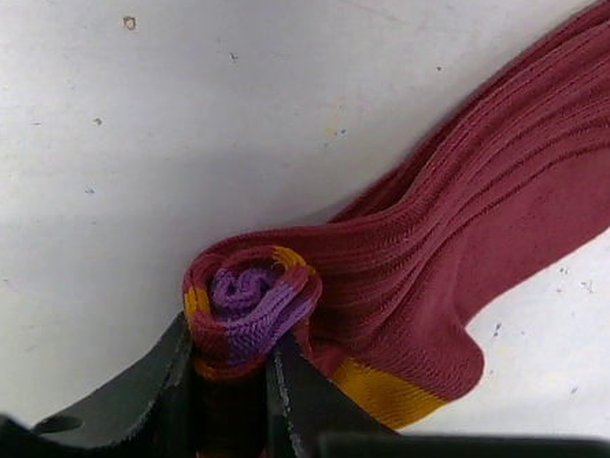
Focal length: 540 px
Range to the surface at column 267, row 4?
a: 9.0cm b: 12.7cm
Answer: b: 12.7cm
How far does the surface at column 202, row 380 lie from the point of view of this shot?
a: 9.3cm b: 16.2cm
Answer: a: 9.3cm
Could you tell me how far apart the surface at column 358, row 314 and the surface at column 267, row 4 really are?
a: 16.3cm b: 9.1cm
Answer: b: 9.1cm
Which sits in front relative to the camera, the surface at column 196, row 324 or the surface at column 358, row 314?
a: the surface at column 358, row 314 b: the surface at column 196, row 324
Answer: b: the surface at column 196, row 324
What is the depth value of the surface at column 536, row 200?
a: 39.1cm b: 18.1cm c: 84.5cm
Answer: b: 18.1cm
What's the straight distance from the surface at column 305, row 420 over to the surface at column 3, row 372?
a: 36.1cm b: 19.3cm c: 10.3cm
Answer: c: 10.3cm
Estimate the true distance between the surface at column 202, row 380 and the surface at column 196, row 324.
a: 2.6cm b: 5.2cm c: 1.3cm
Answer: a: 2.6cm
